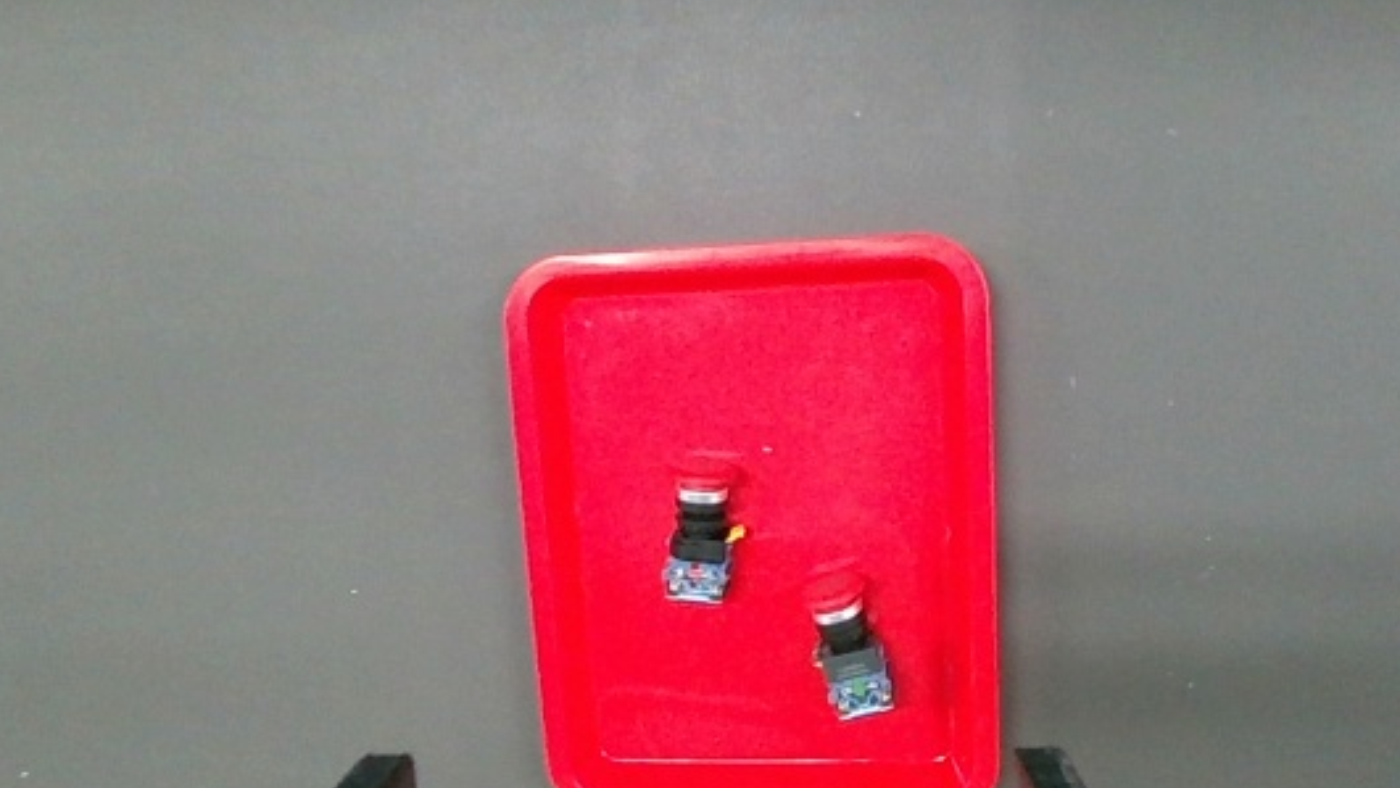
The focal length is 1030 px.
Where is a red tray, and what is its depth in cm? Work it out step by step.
Location: (823, 367)
Endpoints: (528, 551), (991, 524)
Size in pixels = √((991 - 528)² + (551 - 524)²) = 464 px
Real size ≈ 26.7 cm
Depth = focal length × real size / size in pixels = 1030 × 26.7 / 464 = 59.3 cm
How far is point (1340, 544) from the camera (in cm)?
56.6
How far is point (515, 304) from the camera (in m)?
0.569
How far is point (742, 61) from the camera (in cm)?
56.0
